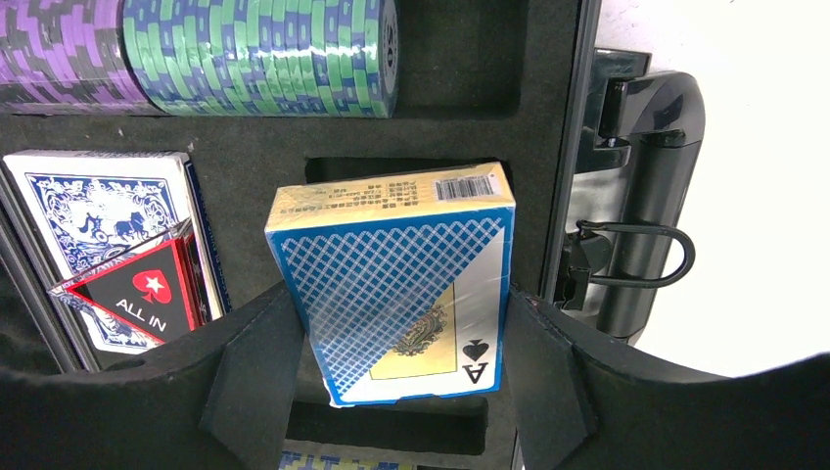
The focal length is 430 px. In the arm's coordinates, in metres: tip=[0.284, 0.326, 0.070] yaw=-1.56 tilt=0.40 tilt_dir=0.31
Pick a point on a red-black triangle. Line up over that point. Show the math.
Red-black triangle: pixel (139, 291)
Spot straight below the gripper: (403, 286)
Error right in the picture ≈ -0.098 m
Error up in the picture ≈ -0.007 m
Picture right, in the arm's axes = (cos(yaw), sin(yaw)) = (cos(-1.56), sin(-1.56)) = (0.011, -1.000)
Picture up, in the arm's axes = (-sin(yaw), cos(yaw)) = (1.000, 0.011)
Move = error right · picture right + error up · picture up = -0.098 · (0.011, -1.000) + (-0.007) · (1.000, 0.011) = (-0.008, 0.098) m
Target = tip + move = (0.284, 0.326) + (-0.008, 0.098) = (0.276, 0.424) m
Distance to move = √((-0.008)² + 0.098²) = 0.098 m
Lined up before the move (within 0.02 m)? 0.098 ≥ 0.02, so no
